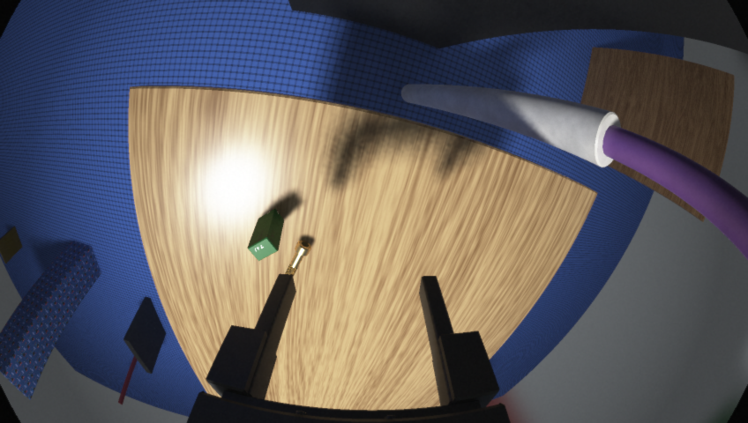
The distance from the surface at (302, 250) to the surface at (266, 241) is 5.7 centimeters.
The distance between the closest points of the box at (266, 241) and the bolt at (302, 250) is 2.5 centimeters.
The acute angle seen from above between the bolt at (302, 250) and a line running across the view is 58°.
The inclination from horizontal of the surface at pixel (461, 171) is 0°.
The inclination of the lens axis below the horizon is 60°.
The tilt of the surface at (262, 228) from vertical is 0°.
